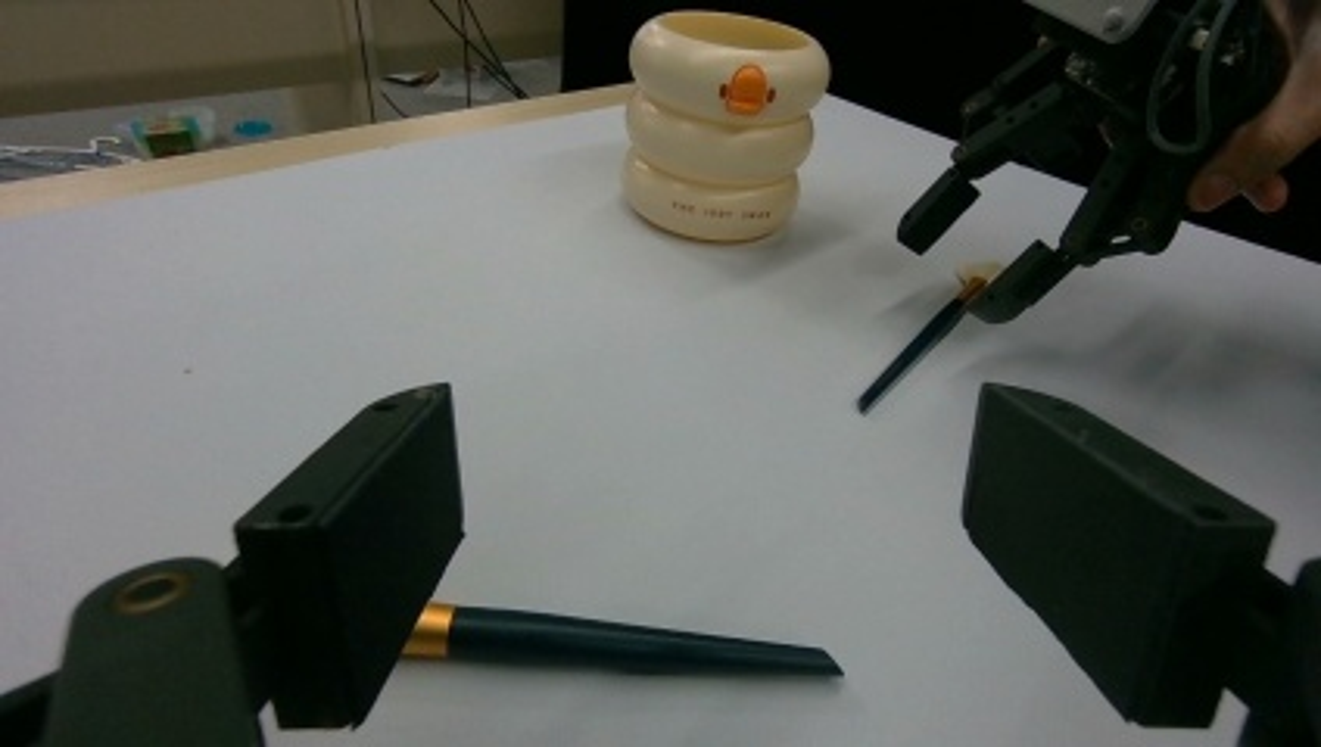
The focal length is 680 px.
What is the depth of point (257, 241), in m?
0.321
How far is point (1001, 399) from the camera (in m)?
0.095
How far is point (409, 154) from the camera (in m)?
0.422
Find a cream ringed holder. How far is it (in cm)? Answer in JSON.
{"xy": [724, 135], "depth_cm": 32.9}
